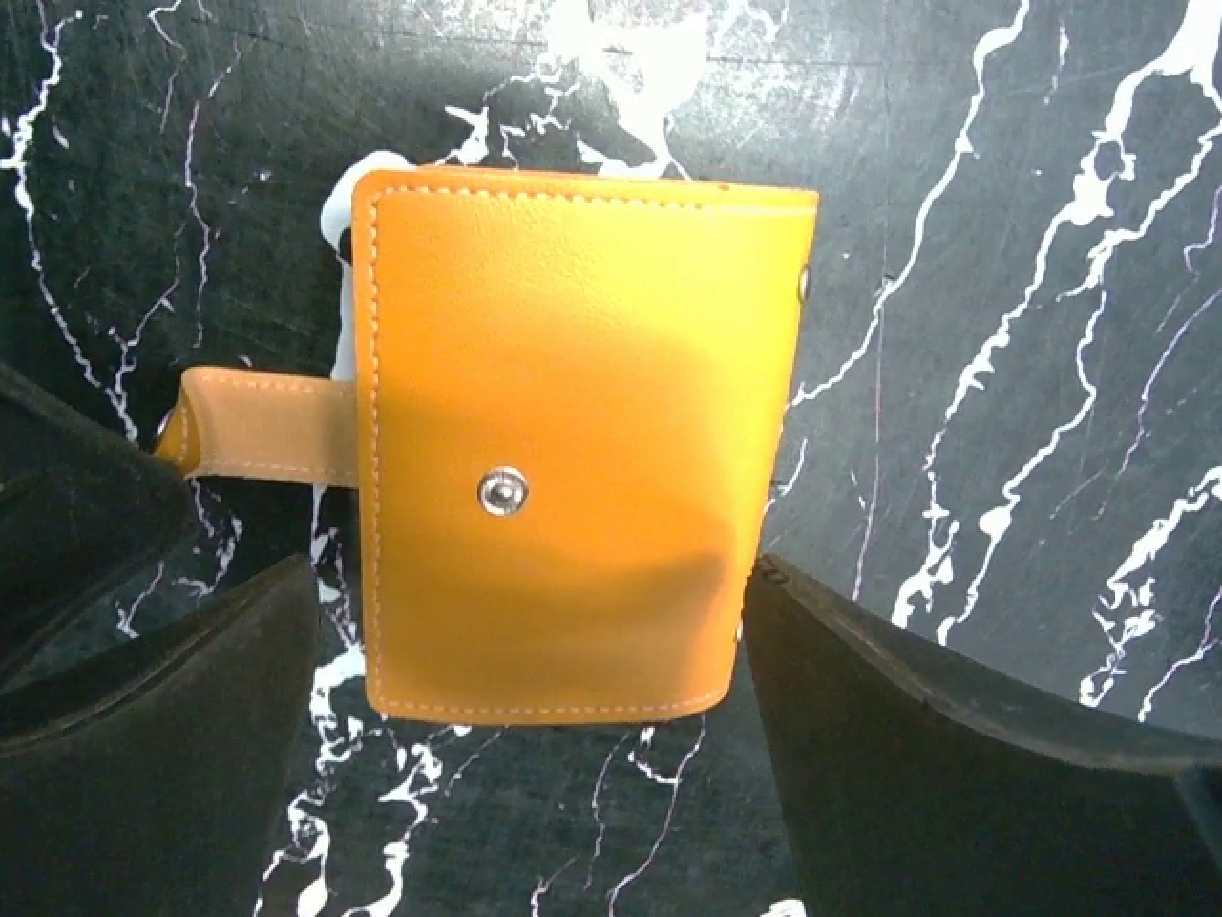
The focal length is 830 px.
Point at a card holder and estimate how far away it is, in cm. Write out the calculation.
Pixel: (560, 440)
Endpoints: (165, 422), (774, 467)
Span in pixels = √((774 − 165)² + (467 − 422)²) = 611 px
True span ≈ 11.2 cm
Depth = focal length × true span ÷ span in pixels = 830 × 11.2 ÷ 611 = 15.2 cm
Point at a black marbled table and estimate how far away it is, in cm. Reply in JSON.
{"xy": [1066, 287], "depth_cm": 16.4}
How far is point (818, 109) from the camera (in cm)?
14.7
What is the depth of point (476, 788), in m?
0.201
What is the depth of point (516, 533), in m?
0.148
